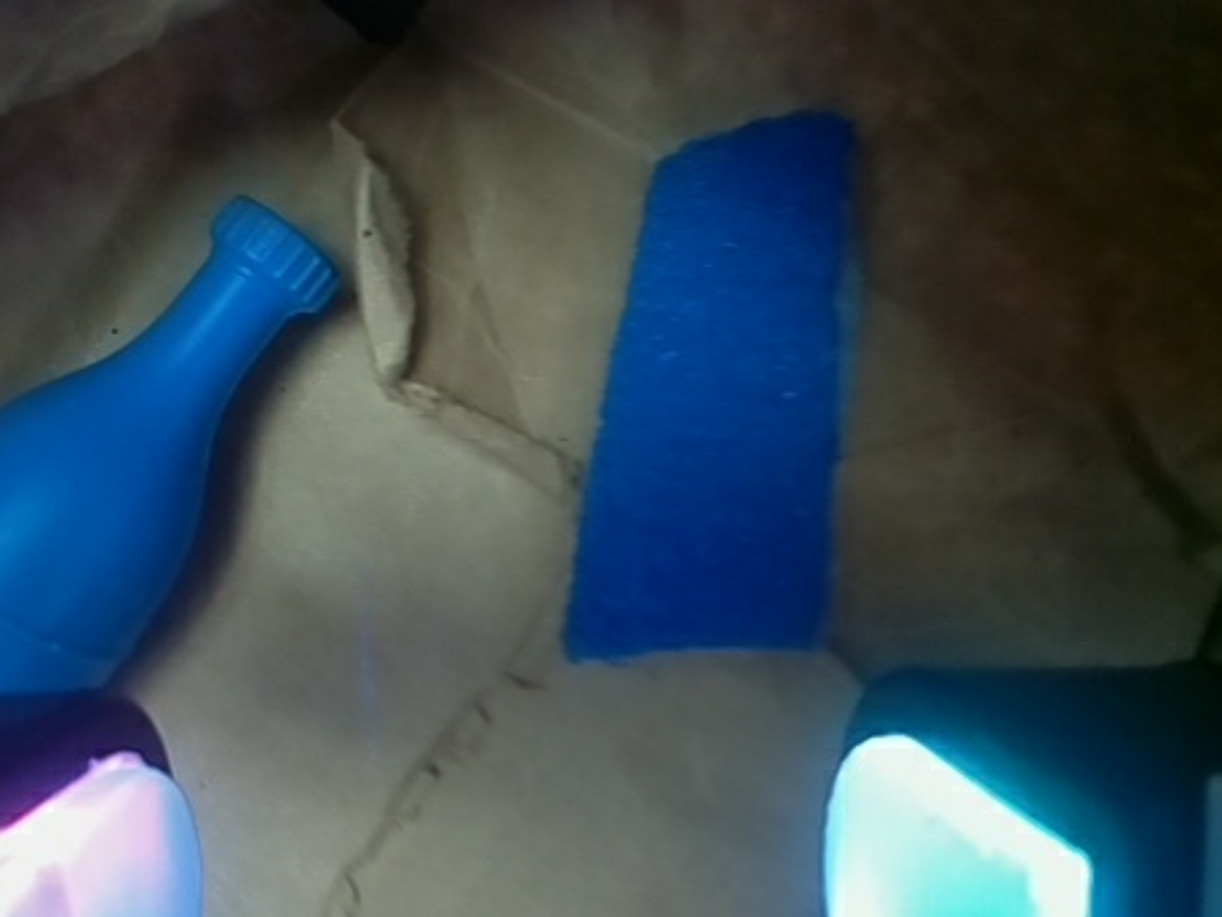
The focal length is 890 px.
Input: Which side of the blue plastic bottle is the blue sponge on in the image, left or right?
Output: right
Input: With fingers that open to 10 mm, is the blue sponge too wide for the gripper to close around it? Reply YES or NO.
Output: YES
